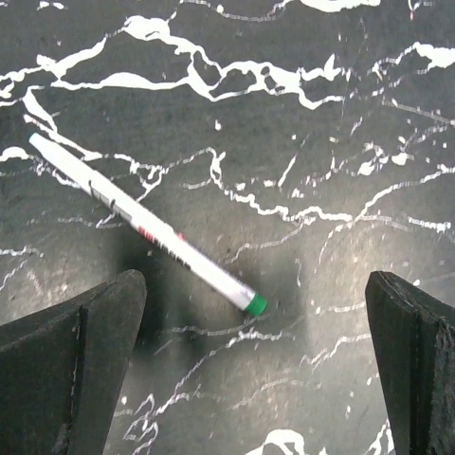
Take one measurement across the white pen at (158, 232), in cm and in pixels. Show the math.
Actual size ≈ 13.0 cm
Endpoints: (31, 136), (261, 311)
Apparent size = sqrt((261 - 31)^2 + (311 - 136)^2) = 289 px
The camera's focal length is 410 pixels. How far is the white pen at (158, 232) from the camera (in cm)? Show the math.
Depth = focal length * actual size / apparent size = 410 * 13.0 / 289 = 18.4 cm
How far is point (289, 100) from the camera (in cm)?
21.4
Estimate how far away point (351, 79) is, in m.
0.223
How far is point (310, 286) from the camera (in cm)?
21.1
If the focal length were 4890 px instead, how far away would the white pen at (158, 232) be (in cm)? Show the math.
Depth = focal length * actual size / apparent size = 4890 * 13.0 / 289 = 220.0 cm
